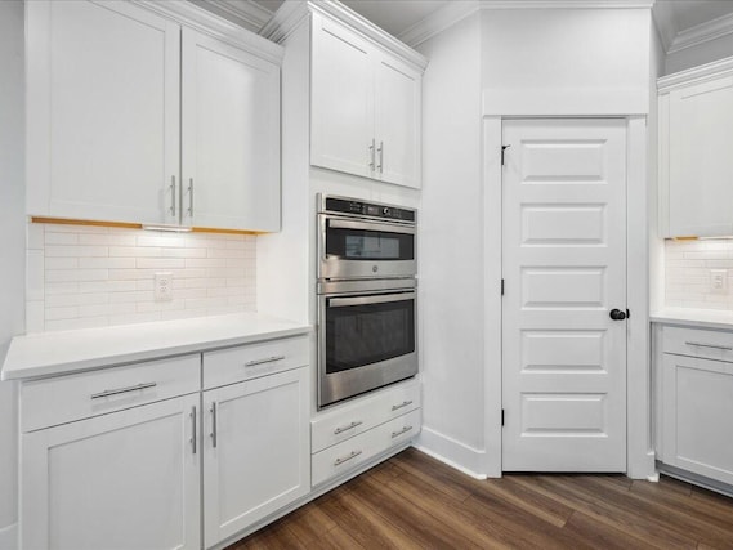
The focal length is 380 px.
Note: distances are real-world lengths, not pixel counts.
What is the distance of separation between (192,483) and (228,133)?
164cm

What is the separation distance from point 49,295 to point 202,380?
2.82 feet

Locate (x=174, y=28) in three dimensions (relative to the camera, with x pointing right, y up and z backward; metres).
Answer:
(-0.90, 1.15, -1.82)

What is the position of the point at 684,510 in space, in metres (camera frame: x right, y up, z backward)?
(1.62, -1.20, -1.88)

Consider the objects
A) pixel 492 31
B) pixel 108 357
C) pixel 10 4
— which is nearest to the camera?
pixel 108 357

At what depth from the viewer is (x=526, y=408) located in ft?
7.35

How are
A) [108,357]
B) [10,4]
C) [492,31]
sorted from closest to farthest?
[108,357]
[10,4]
[492,31]

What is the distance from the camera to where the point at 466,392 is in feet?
7.63

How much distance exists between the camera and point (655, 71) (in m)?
2.32

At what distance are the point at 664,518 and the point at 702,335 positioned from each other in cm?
98

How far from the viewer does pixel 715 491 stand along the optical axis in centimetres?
202

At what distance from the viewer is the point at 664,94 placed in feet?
7.68

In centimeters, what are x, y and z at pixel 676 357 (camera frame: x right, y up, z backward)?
(179, -47, -212)

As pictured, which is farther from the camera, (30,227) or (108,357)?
(30,227)

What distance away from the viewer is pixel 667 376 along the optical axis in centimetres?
215

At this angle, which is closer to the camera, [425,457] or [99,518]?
[99,518]

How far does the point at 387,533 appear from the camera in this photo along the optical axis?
1801 mm

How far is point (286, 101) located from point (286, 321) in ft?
4.03

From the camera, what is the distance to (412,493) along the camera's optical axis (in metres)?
2.10

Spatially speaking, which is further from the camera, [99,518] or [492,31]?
[492,31]

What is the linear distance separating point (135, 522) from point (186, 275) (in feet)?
3.92

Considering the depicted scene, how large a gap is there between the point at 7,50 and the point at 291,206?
1350 millimetres

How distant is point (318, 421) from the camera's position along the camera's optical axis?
200cm
